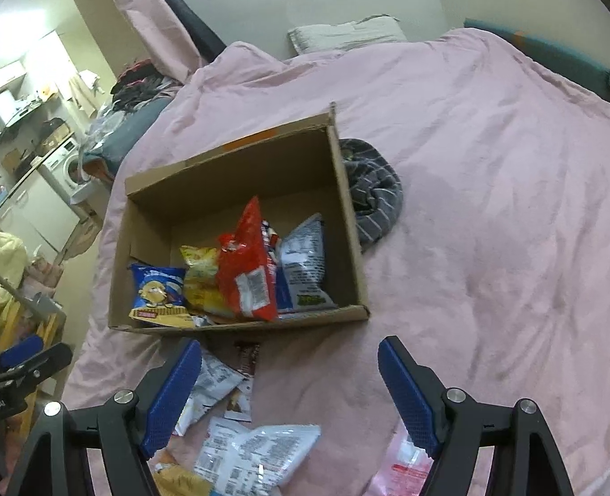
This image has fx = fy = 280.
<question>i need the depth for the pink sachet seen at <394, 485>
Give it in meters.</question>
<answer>about 0.144 m</answer>
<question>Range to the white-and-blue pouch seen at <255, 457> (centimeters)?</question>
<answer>about 16.7 cm</answer>
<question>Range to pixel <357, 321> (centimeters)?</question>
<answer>about 27.3 cm</answer>
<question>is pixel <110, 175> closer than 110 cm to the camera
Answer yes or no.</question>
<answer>yes</answer>
